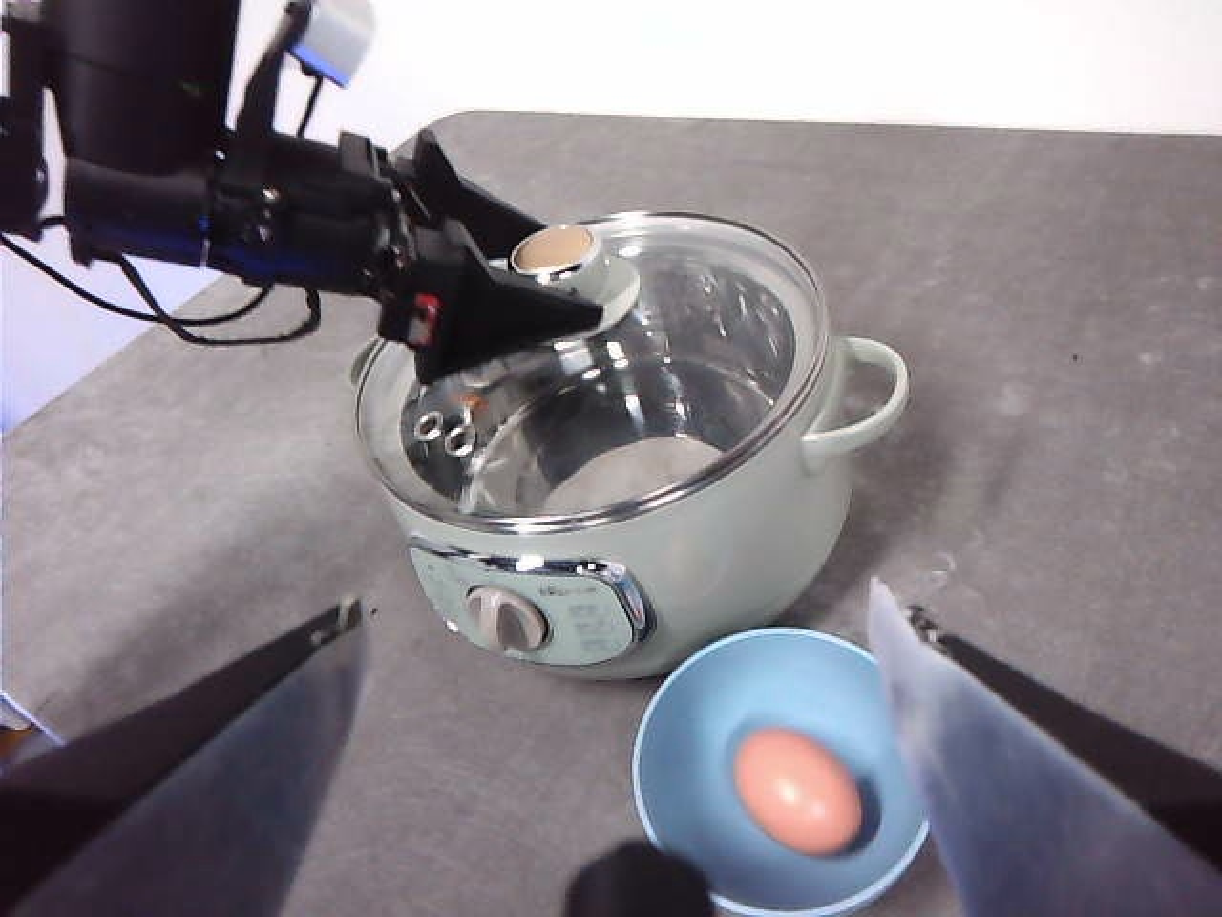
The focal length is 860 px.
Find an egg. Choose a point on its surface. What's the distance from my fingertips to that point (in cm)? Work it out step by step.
Where the fingertips would meet: pixel (625, 622), depth ≈ 13.4 cm
Egg: pixel (797, 791), depth ≈ 35.0 cm
Forward = object depth − fingertip depth = 35.0 − 13.4 = 21.6 cm
Right of the fingertips ≈ 6.9 cm
Down from the fingertips ≈ 11.0 cm
Straight-line distance = √(forward² + right² + down²) = √(21.6² + 6.9² + 11.0²) = 25.2 cm
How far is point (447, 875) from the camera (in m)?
0.40
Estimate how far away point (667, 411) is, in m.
0.54
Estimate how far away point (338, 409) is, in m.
0.68
